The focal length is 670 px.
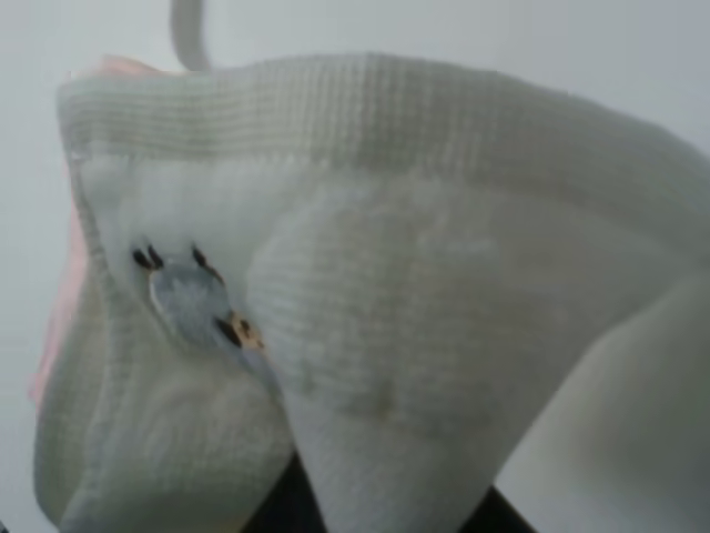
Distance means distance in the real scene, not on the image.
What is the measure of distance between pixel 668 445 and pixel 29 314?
0.408 m

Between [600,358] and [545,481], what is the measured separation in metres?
0.051

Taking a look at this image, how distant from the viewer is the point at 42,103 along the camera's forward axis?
1.374 feet

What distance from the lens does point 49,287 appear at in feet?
1.456

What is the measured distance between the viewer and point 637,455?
22.0 centimetres

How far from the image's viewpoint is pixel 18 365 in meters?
0.485

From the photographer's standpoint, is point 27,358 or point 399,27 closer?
point 399,27

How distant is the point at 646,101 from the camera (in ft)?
0.704

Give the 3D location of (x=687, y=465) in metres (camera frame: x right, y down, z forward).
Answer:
(0.102, 0.061, 0.211)

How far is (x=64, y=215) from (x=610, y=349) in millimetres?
335

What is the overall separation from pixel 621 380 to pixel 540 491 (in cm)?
5.4

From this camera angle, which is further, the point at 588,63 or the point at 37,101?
the point at 37,101

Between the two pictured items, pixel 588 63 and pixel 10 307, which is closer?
pixel 588 63

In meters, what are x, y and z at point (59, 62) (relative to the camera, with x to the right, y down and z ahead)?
(-0.176, -0.122, 0.402)

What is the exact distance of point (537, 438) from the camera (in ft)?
0.792

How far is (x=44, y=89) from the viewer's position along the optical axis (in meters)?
0.415

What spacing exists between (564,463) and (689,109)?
123mm

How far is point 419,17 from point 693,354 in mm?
152

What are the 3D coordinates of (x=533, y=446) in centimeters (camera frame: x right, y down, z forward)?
(6.3, 6.3, 24.3)

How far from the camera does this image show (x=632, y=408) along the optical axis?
0.720 ft

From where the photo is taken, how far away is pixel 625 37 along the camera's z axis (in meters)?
0.211
